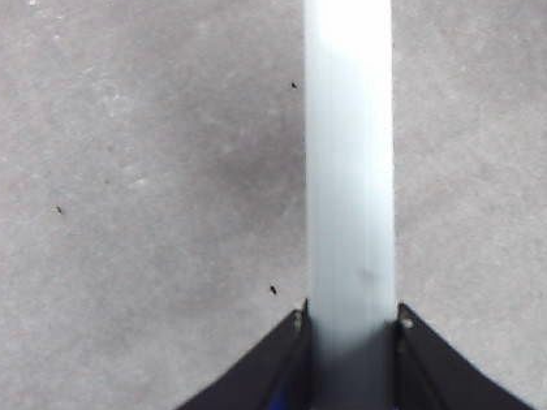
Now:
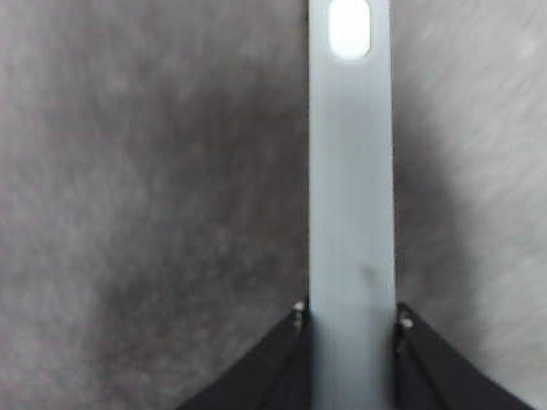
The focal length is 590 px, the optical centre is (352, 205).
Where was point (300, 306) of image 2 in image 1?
on the gripper
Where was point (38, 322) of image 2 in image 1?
[236, 252]
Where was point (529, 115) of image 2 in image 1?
[409, 90]
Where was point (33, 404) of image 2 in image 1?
[248, 281]
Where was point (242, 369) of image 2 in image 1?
on the gripper
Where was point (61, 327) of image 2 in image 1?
[246, 250]
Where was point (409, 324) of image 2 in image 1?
on the gripper
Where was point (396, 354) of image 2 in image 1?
on the gripper
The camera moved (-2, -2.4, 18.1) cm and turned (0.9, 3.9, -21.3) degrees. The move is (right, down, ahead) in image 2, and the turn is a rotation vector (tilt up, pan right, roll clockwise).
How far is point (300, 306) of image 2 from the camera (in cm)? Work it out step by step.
Match in image 1: it moves with the camera, so can't triangulate
Estimated depth ≈ 12.9 cm
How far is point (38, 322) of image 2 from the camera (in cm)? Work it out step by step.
Match in image 1: (236, 252)
Lens distortion: small
With the camera's turn undone = (236, 252) rotated by (-0.9, -3.9, 21.3) degrees = (183, 208)
Parallax in x = 183 − 38 = 145 px
Pixels from centre = 183 − 352 = -169 px
Depth = (focal length × move right − pixels from centre × move ahead) / parallax = (590 × (-2) − (-169) × 18.1) / 145 = (-1180 − (-3058.9)) / 145 = 1878.9 / 145 = 13.0 cm
